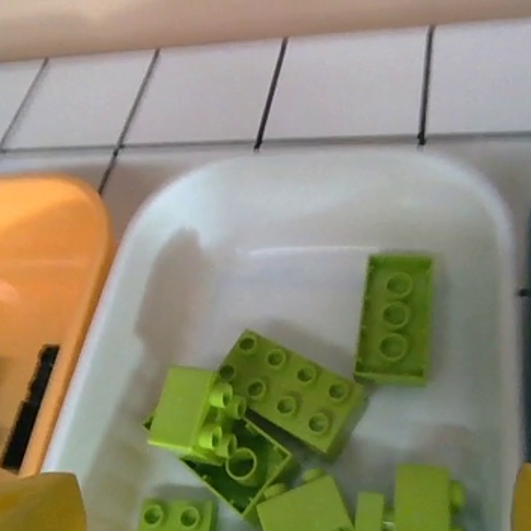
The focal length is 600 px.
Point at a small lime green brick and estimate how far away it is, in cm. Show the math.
Location: (199, 408)
Endpoints: (186, 458), (210, 371)
Span in the image = √((210 − 186)² + (458 − 371)²) = 90 px
Actual span ≈ 3.3 cm
Distance = focal length × actual span ÷ span in the image = 600 × 3.3 ÷ 90 = 22.0 cm
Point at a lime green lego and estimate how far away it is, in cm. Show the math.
Location: (393, 351)
Endpoints: (361, 314), (430, 321)
Span in the image = √((430 − 361)² + (321 − 314)²) = 69 px
Actual span ≈ 3.1 cm
Distance = focal length × actual span ÷ span in the image = 600 × 3.1 ÷ 69 = 27.0 cm
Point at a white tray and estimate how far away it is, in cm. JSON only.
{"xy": [259, 242], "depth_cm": 31.2}
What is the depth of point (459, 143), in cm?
33.1
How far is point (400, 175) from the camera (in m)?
0.260
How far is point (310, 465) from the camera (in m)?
0.252
